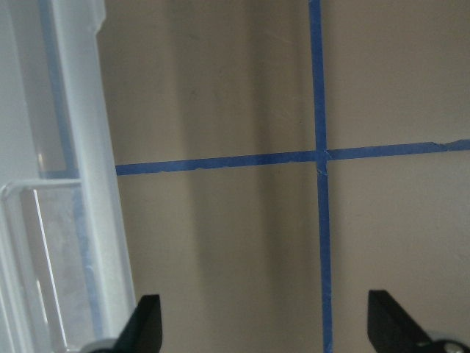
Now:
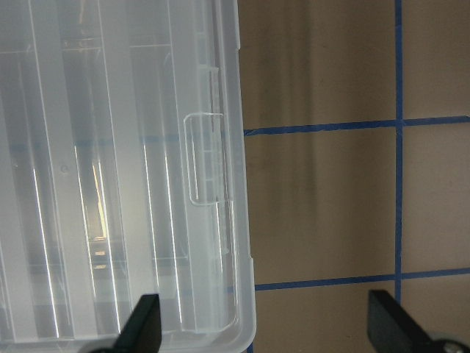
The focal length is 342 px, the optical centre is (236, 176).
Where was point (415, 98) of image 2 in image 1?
[346, 117]
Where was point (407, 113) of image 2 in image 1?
[331, 141]
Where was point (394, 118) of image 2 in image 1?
[314, 148]
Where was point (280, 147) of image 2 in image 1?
[139, 193]
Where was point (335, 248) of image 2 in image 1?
[232, 336]
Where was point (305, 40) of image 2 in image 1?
[164, 29]
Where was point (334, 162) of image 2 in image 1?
[222, 215]
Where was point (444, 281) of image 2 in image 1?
out of view
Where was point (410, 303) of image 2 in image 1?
out of view
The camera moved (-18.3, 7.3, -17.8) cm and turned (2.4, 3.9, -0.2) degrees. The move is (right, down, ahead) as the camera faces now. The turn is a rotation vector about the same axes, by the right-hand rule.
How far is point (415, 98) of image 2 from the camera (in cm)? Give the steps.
In image 1: (346, 117)
Lens distortion: small
Without the rotation = (346, 117) rotated by (-2.4, -3.9, 0.2) degrees = (320, 133)
Disparity in x = 320 - 415 = -95 px
Pixels from centre = 320 - 236 = 84 px
Depth = (focal length · move right - pixels from centre · move ahead) / disparity = (342 · (-18.3) - 84 · (-17.8)) / (-95) = (-6258.6 - (-1495.2)) / (-95) = -4763.4 / (-95) = 50.1 cm
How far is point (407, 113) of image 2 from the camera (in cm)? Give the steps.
In image 1: (331, 141)
Lens distortion: small
Without the rotation = (331, 141) rotated by (-2.4, -3.9, 0.2) degrees = (306, 156)
Disparity in x = 306 - 407 = -101 px
Pixels from centre = 306 - 236 = 70 px
Depth = (focal length · move right - pixels from centre · move ahead) / disparity = (342 · (-18.3) - 70 · (-17.8)) / (-101) = (-6258.6 - (-1246)) / (-101) = -5012.6 / (-101) = 49.6 cm
